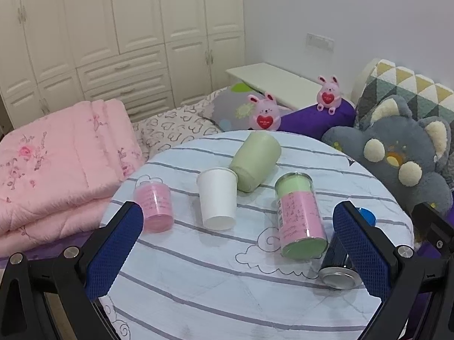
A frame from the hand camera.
The photo shows the white paper cup @ <217, 183>, relative to the grey plush toy @ <403, 151>, on the left.
In distance from the camera, the pink cup @ <153, 195> compared with the grey plush toy @ <403, 151> is closer.
Taking the grey plush toy @ <403, 151> as reference, the pale green cup @ <255, 159> appears on the left side in the photo.
Pushing the white paper cup @ <217, 183> to the grey plush toy @ <403, 151> moves it, in depth from the camera, farther
